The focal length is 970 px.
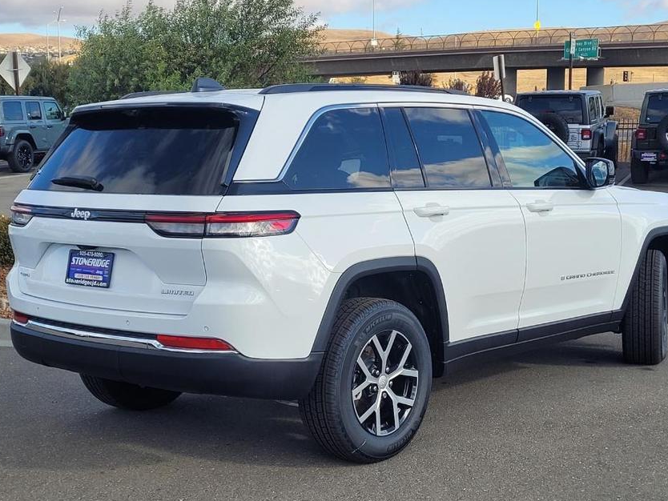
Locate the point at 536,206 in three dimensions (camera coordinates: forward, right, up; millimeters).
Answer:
(5633, 1178, 254)

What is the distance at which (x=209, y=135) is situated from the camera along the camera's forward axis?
443 cm

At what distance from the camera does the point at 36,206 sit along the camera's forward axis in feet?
15.8

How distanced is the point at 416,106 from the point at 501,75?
17.5 m

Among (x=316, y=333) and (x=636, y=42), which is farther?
(x=636, y=42)

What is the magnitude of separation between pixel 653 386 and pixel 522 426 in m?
1.28

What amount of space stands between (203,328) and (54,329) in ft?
3.06

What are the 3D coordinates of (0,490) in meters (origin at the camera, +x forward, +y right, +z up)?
(4.46, -1.53, -1.10)

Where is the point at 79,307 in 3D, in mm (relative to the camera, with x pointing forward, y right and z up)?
(4576, -1198, -270)

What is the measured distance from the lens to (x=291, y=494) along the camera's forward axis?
4.34 metres

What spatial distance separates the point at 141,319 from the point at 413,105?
6.27 ft

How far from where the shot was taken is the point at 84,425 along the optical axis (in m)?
5.48

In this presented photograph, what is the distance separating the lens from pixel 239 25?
22.4 meters

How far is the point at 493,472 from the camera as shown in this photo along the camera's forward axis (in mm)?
4582

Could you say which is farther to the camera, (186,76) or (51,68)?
(51,68)

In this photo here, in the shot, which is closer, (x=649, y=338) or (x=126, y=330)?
(x=126, y=330)

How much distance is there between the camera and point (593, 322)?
617cm

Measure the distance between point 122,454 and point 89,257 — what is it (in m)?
1.08

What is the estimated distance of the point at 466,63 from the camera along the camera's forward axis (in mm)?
76354

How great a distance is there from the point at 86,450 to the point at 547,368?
325 centimetres

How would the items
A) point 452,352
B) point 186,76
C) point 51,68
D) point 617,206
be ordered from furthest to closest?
point 51,68
point 186,76
point 617,206
point 452,352

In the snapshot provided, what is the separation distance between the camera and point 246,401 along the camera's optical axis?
5954 mm

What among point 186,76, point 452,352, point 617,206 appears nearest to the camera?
point 452,352
